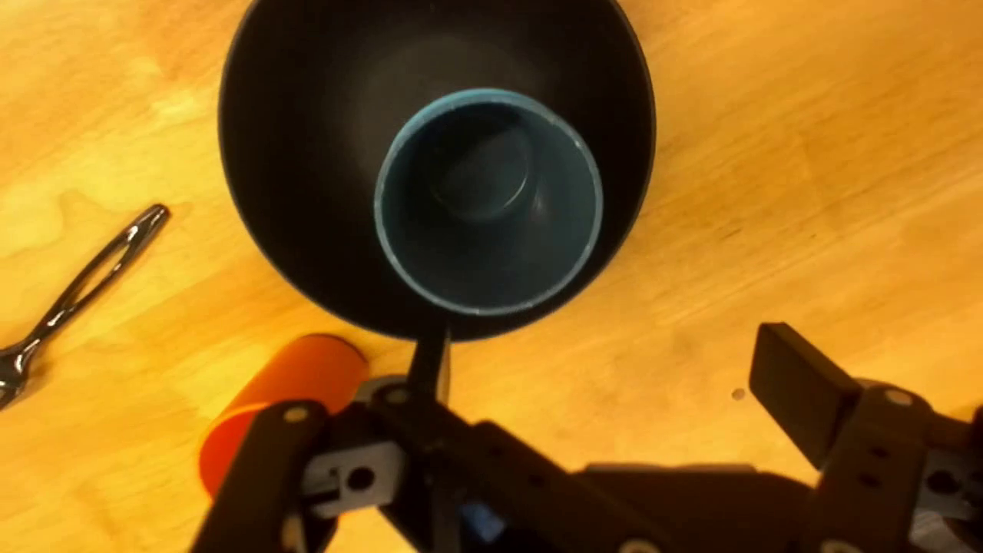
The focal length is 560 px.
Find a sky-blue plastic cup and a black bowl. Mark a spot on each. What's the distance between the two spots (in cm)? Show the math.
Sky-blue plastic cup: pixel (489, 206), depth ~ 29.1 cm
Black bowl: pixel (339, 66), depth ~ 25.5 cm
Difference in the image plane ~ 8.9 cm
Depth difference = 29.1 - 25.5 = 3.6 cm
Total distance = sqrt(difference in the image plane**2 + depth difference**2) = sqrt(8.9**2 + 3.6**2) = 9.6 cm
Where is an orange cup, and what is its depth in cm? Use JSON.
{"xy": [316, 371], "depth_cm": 28.2}
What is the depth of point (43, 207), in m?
0.285
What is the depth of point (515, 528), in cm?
7.9
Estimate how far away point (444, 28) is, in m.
0.260
